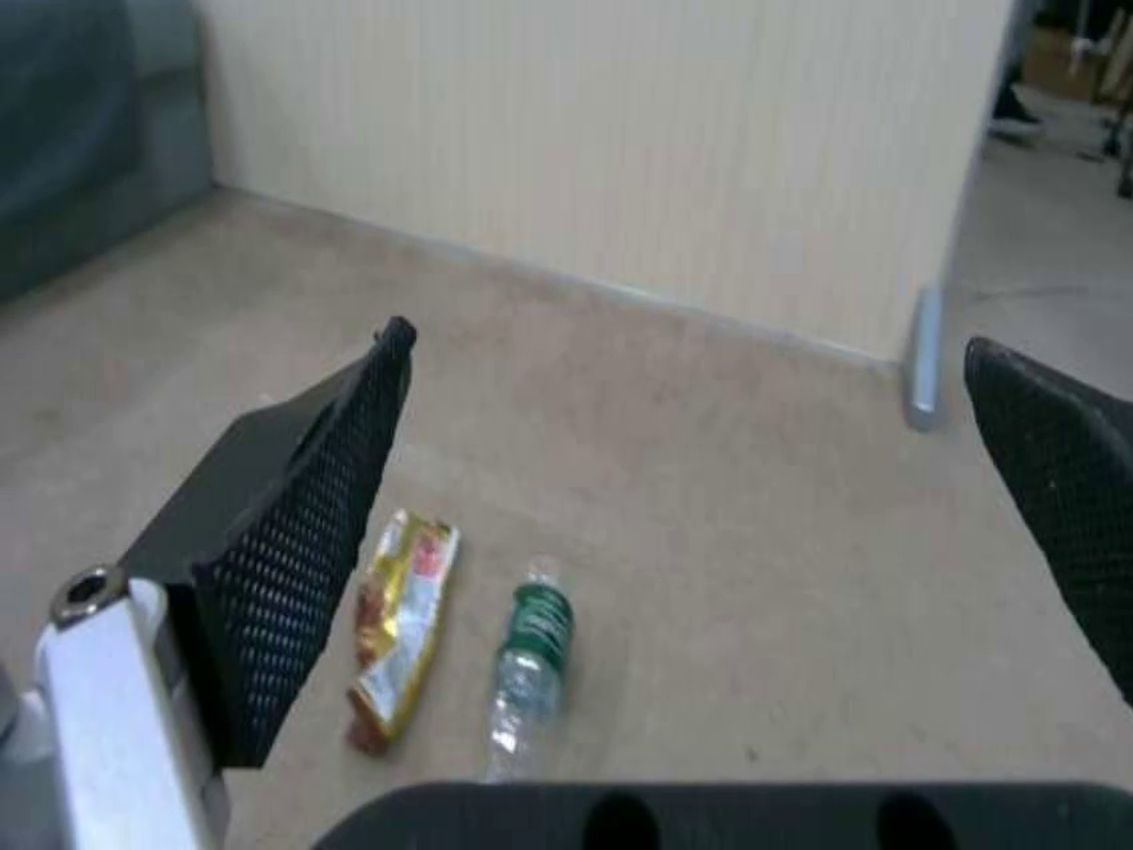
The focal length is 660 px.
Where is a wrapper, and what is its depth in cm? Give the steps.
Position in the image: (401, 623)
Edge pixels: (355, 624), (437, 644)
Size in pixels = sqrt((437 - 355)**2 + (644 - 624)**2) = 84 px
Physical size ~ 7.2 cm
Distance = focal length * physical size / size in pixels = 660 * 7.2 / 84 = 56.6 cm
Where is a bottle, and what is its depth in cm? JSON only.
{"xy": [531, 657], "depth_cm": 52.1}
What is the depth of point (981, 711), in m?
0.613
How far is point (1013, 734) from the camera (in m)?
0.600
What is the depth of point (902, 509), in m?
0.814
